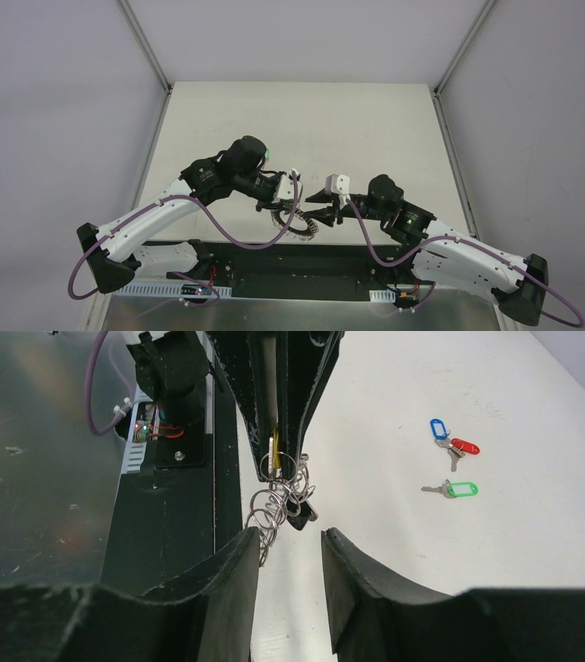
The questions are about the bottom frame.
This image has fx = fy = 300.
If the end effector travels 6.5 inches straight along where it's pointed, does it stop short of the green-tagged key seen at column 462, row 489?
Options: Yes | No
Yes
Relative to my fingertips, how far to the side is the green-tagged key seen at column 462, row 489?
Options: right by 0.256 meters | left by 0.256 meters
right by 0.256 meters
